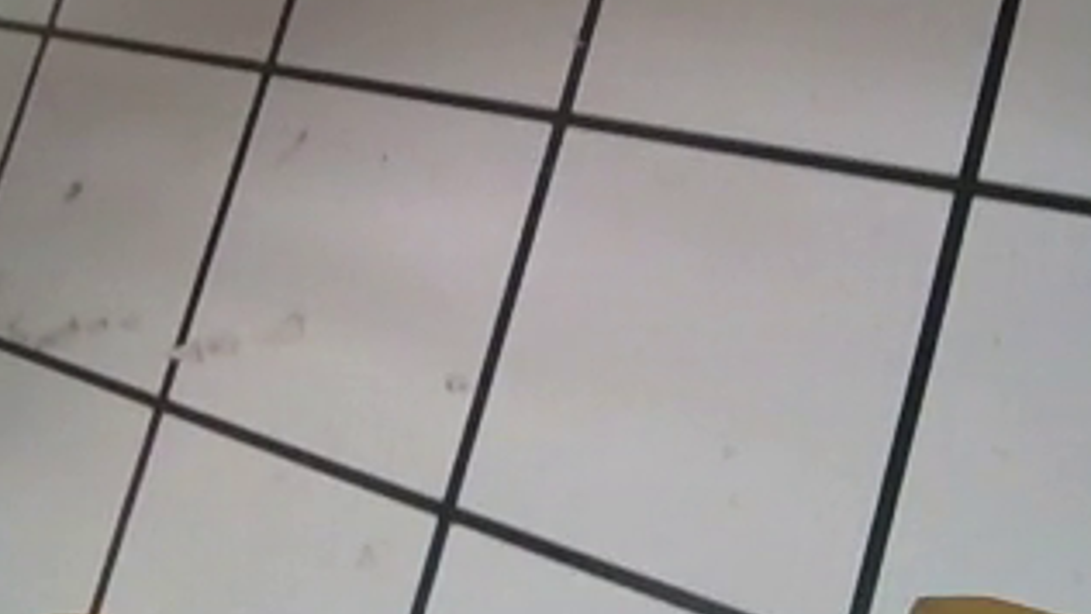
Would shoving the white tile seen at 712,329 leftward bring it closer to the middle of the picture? yes
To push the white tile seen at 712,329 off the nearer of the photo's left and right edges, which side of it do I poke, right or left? left
